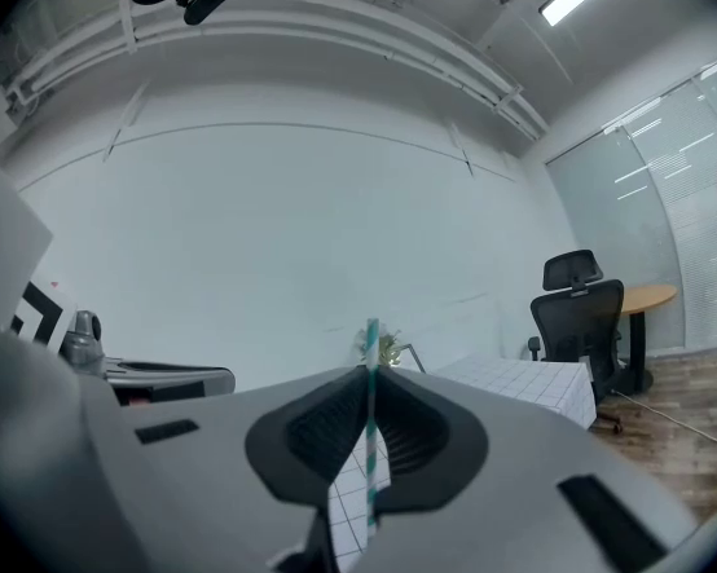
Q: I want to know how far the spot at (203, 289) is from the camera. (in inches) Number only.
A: 26.6
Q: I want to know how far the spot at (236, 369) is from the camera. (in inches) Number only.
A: 26.5
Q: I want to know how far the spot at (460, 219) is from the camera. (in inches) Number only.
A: 46.5
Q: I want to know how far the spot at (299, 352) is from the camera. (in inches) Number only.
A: 29.9
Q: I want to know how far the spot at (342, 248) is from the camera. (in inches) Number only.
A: 34.9
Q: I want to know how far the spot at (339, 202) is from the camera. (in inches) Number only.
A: 36.1
